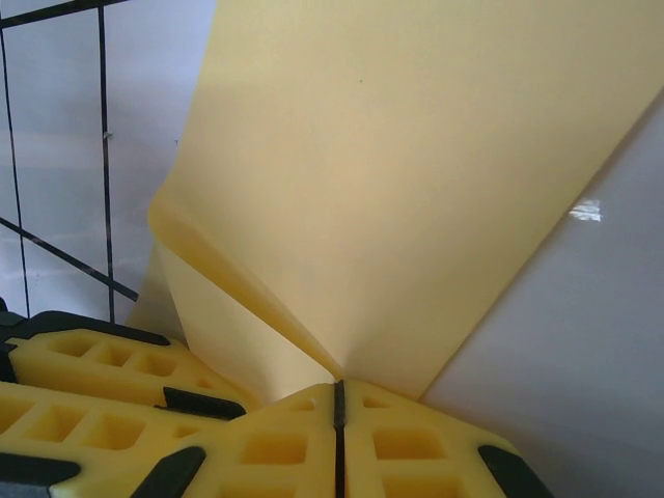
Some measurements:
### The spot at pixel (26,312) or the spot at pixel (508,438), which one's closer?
spot at pixel (508,438)

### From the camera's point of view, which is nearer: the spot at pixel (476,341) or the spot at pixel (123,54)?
spot at pixel (476,341)

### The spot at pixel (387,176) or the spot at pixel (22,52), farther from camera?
spot at pixel (22,52)

